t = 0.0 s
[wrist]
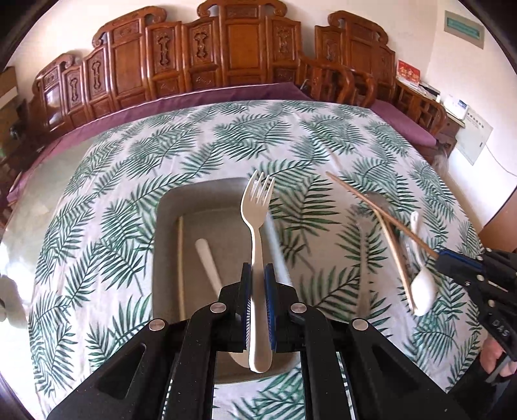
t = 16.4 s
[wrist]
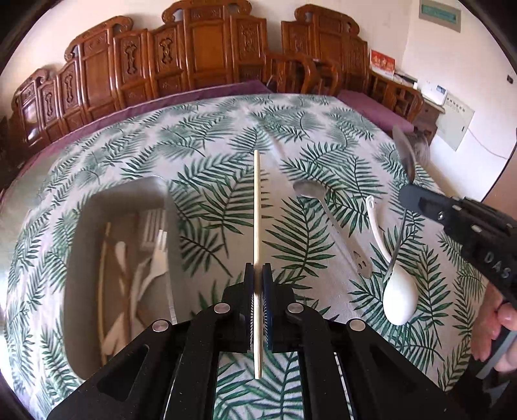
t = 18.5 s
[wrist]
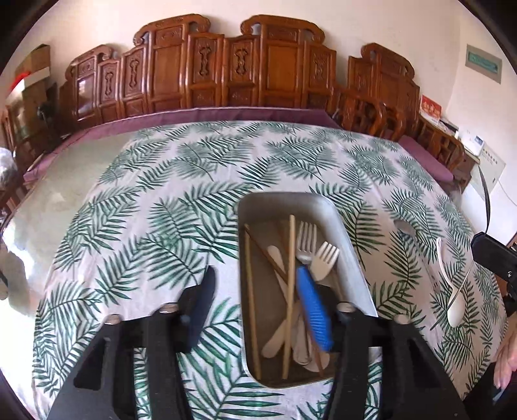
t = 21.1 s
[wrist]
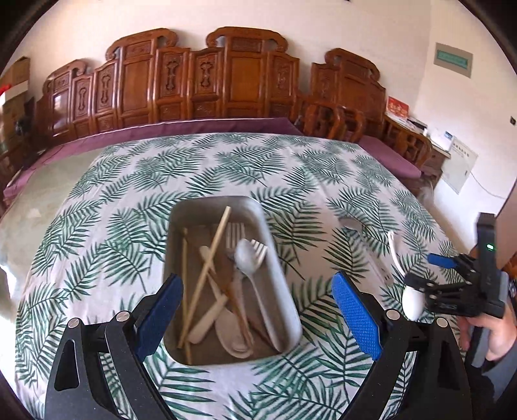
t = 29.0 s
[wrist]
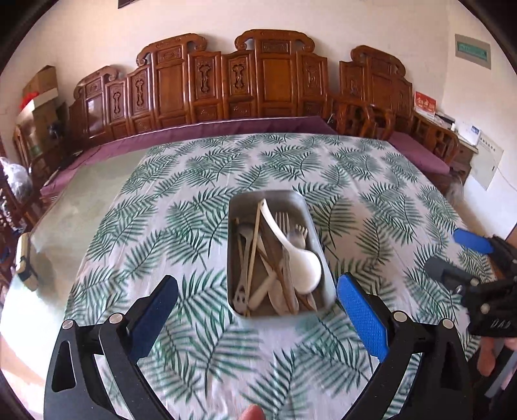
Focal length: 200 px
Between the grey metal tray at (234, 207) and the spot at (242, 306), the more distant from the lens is the grey metal tray at (234, 207).
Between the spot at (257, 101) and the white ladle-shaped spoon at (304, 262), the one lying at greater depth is the spot at (257, 101).
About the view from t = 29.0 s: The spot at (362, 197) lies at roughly 40.0 cm from the camera.
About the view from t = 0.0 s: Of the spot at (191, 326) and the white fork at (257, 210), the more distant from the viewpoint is the white fork at (257, 210).
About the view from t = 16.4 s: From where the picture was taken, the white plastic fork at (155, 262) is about 18.7 cm away.
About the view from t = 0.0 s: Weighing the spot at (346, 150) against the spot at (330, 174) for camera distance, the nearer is the spot at (330, 174).
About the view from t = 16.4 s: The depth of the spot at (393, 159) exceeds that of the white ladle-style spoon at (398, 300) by 19.4 cm.
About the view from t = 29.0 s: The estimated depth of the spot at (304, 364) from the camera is 18.6 cm.
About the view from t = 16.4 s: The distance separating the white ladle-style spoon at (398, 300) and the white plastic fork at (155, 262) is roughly 25.7 cm.
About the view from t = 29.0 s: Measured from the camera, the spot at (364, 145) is 61.8 cm away.
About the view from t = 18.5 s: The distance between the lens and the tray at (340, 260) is 21.6 cm.
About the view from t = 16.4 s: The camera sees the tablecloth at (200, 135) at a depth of 35.2 cm.
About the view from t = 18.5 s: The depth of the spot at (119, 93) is 87.0 cm.
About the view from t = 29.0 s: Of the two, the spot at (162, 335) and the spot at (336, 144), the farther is the spot at (336, 144).
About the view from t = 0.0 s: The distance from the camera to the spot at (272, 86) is 93.0 cm.
